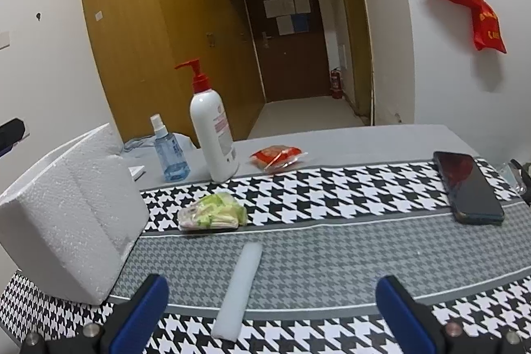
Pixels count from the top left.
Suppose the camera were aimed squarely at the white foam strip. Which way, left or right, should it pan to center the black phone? right
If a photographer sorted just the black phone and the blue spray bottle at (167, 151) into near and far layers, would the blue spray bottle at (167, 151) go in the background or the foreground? the background
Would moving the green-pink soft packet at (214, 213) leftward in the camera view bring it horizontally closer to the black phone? no
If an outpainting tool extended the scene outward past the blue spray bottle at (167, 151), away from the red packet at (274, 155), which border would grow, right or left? left
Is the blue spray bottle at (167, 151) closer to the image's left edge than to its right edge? yes
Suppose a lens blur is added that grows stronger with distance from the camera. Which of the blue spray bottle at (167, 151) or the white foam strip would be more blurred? the blue spray bottle
